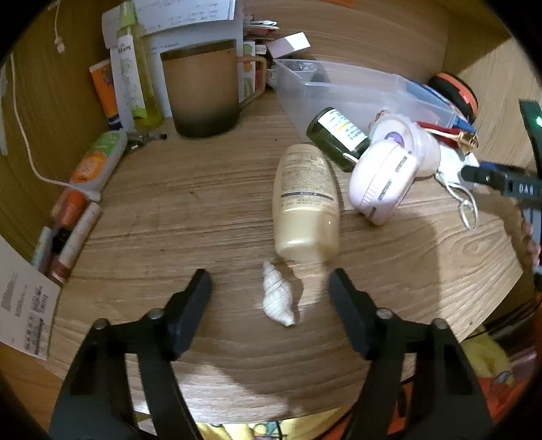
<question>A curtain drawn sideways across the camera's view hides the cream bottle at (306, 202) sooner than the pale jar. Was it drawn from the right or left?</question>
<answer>left</answer>
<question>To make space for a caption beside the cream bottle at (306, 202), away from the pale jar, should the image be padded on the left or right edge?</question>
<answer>left</answer>
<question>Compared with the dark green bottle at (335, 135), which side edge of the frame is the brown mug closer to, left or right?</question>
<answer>left</answer>
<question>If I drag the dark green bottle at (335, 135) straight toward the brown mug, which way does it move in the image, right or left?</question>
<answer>left</answer>
